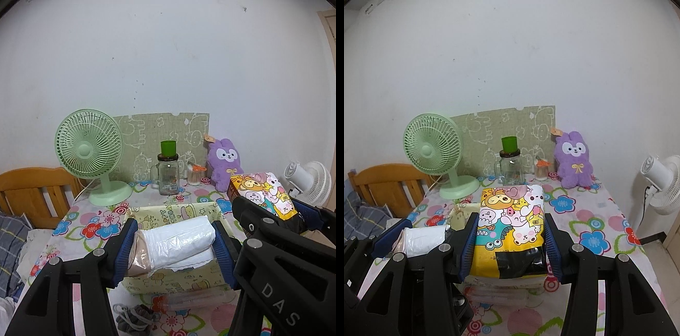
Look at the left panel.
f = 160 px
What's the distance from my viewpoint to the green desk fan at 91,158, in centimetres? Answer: Roughly 41.3cm.
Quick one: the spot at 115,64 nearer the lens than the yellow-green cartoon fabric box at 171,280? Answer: No
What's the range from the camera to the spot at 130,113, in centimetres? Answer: It's 60.2cm away.
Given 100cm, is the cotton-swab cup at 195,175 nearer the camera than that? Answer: Yes
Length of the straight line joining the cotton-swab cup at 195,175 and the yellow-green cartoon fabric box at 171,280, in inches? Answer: I get 17.8in.
